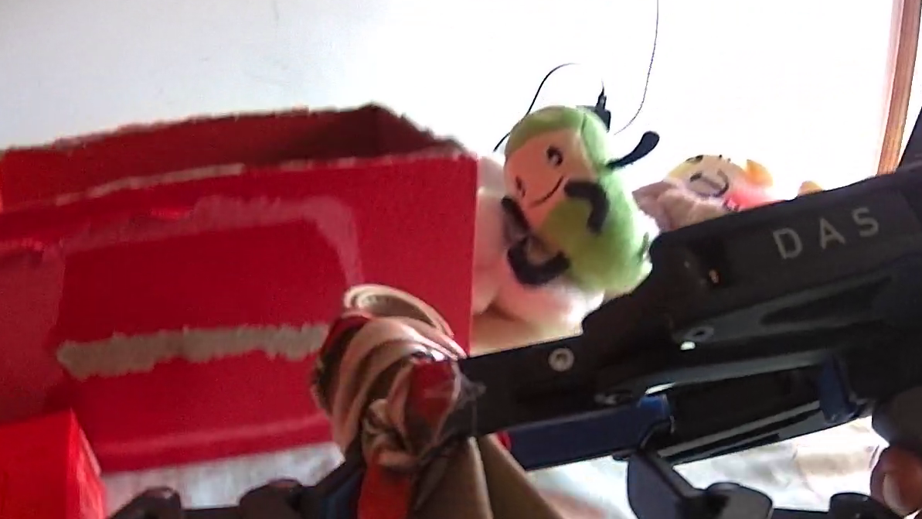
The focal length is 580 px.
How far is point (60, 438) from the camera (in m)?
0.166
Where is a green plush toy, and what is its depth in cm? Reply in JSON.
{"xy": [576, 213], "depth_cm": 34.2}
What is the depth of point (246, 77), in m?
0.666
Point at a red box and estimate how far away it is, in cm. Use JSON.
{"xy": [154, 282], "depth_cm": 18.7}
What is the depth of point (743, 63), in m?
1.000
